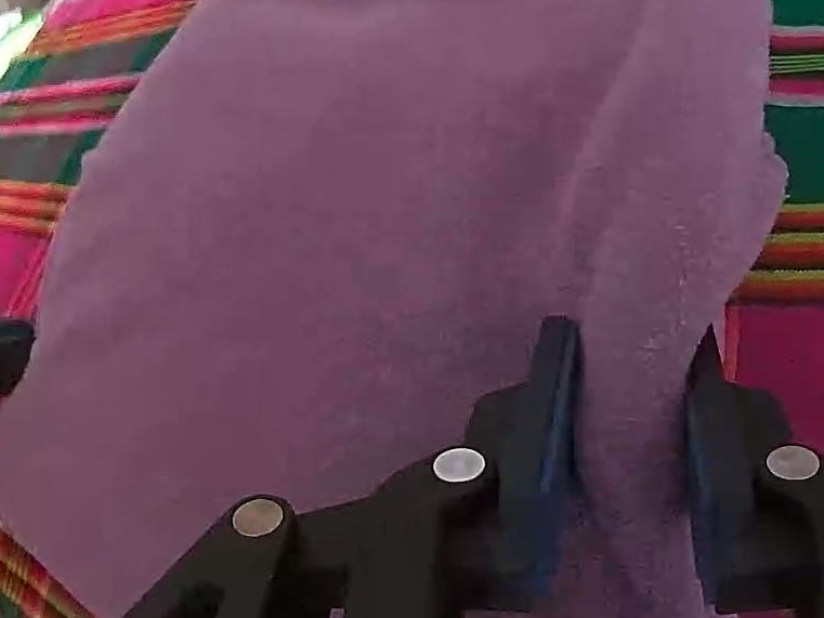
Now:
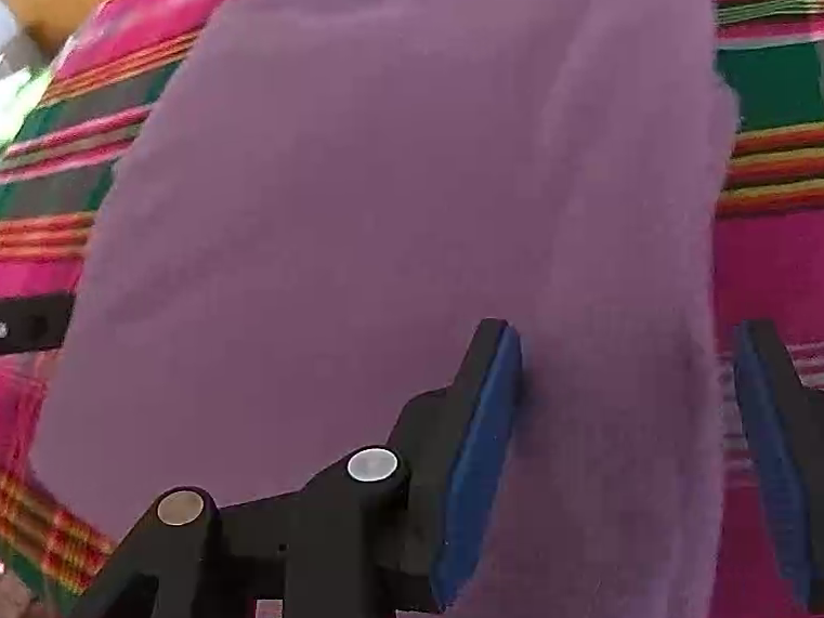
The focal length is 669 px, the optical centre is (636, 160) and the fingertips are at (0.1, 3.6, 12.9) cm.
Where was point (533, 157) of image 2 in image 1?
[556, 196]
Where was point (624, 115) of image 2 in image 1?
[662, 157]
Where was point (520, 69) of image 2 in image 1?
[545, 94]
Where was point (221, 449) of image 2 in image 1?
[195, 480]
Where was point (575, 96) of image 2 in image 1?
[607, 131]
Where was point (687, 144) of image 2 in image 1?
[734, 199]
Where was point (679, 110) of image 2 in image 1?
[727, 158]
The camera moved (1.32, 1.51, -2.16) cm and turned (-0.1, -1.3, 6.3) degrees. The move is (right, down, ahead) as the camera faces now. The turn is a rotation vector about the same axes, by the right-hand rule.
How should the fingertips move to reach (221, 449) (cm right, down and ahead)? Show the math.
In image 1: (195, 480)
Lens distortion: too large to triangulate
Depth by eye ≈ 12.6 cm
Right of the camera ≈ -9.9 cm
Down from the camera ≈ 6.9 cm
Offset = (right, down, depth) - fingertips = (-9.9, 6.9, 12.6) - (0.1, 3.6, 12.9) = (-10.0, 3.3, -0.3) cm
Would the fingertips close on that exact spot? no
